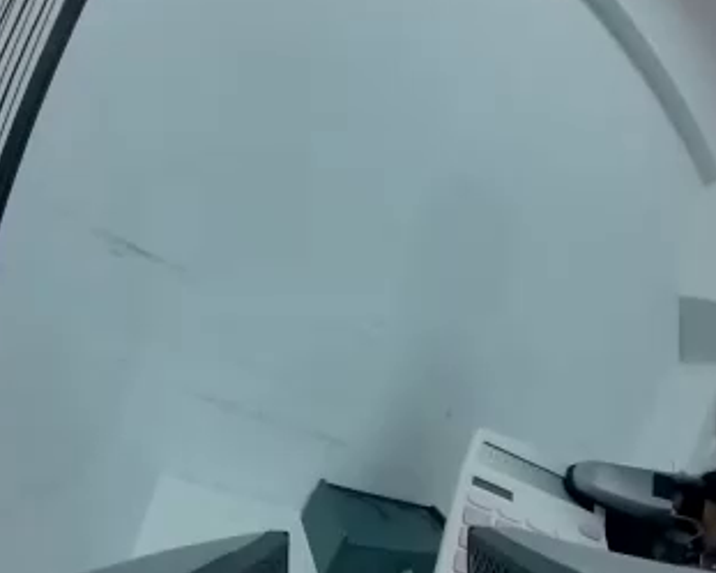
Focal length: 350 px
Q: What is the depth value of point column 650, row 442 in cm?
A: 84.1
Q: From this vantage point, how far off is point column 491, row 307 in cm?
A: 62.4
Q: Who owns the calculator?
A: Can't tell from the photo.
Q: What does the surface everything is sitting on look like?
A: It's a plain pale, bluish-white surface with a few faint scuff marks.
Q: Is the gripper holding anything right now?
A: Doesn't look like it's holding anything.
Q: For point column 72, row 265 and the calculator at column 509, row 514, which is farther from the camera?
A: point column 72, row 265
